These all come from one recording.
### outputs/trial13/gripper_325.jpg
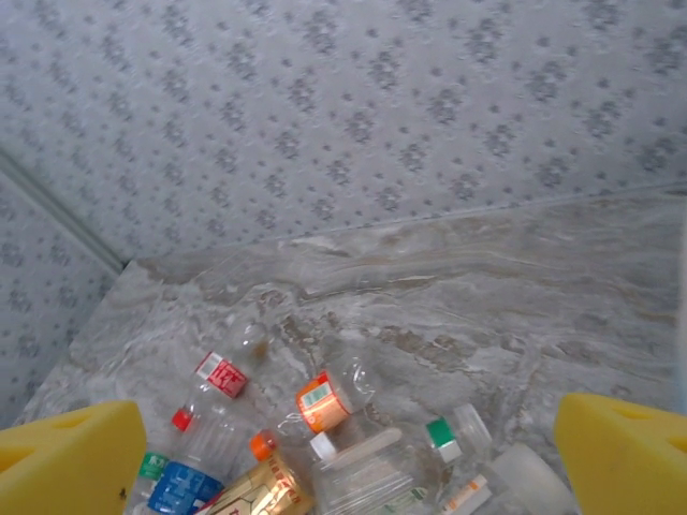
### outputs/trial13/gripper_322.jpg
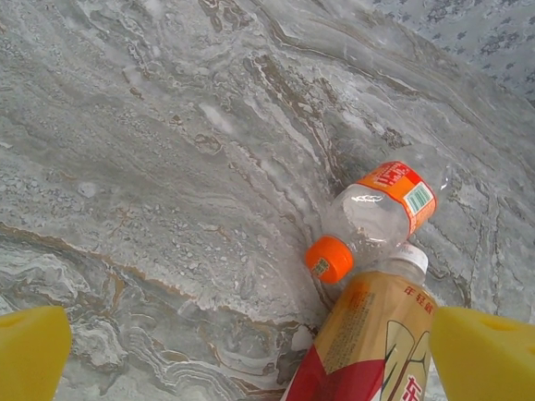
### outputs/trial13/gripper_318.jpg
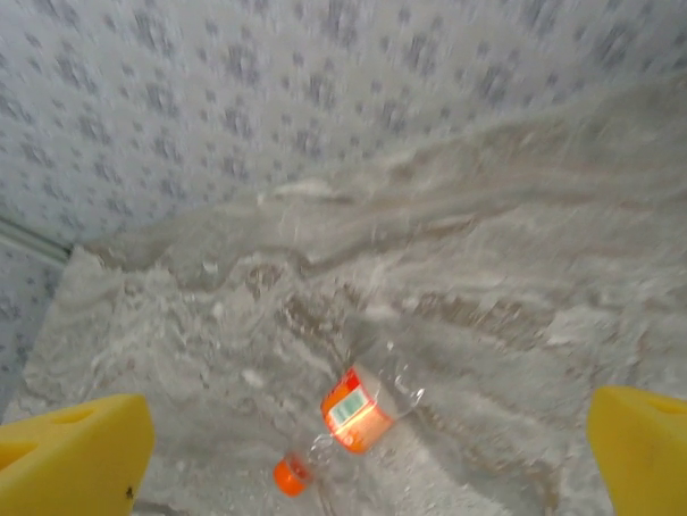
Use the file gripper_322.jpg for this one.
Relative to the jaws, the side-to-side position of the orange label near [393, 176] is 11.4 centimetres right.
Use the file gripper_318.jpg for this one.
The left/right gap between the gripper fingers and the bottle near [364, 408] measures 0.1 centimetres left.
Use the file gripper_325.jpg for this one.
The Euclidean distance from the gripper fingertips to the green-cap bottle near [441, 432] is 31.2 centimetres.
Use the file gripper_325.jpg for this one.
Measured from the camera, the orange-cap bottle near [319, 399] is 43.2 centimetres away.
